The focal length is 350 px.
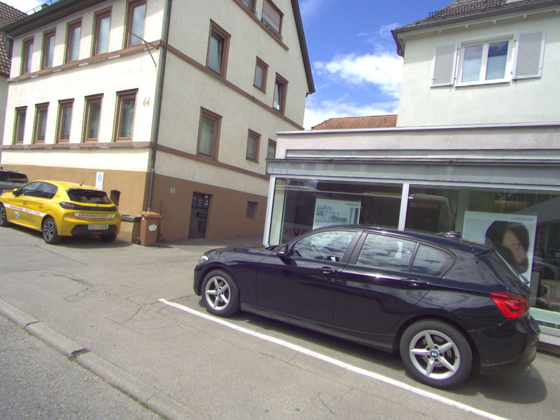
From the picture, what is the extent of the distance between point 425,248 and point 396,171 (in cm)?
235

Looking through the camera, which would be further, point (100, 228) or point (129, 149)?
point (129, 149)

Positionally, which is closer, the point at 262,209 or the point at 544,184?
the point at 544,184

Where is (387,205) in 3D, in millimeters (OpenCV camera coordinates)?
(3703, -125, 12039)

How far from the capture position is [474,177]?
518 centimetres

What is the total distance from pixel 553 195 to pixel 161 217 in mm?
8591

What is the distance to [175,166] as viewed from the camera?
35.7ft

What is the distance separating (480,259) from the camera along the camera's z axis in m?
3.40

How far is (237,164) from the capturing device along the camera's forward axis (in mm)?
13488

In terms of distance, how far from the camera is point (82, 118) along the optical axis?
12.0 metres

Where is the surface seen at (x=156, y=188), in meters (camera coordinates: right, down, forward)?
(-3.72, -0.61, 10.27)

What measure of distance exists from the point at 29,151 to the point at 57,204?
7.83 m

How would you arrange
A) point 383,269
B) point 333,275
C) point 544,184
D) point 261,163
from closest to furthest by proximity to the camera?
point 333,275 < point 383,269 < point 544,184 < point 261,163

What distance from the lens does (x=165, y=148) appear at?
1039 cm

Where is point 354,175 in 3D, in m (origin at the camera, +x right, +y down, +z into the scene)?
(1.28, -0.58, 6.05)

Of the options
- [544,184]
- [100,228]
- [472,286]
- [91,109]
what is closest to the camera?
[472,286]

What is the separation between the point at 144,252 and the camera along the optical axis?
867cm

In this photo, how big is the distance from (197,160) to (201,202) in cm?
140

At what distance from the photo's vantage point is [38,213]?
8.33m

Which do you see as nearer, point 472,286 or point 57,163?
point 472,286

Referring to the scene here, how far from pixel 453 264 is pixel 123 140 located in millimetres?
10268

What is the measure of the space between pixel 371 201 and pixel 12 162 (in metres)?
15.1

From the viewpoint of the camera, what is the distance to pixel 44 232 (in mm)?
8196
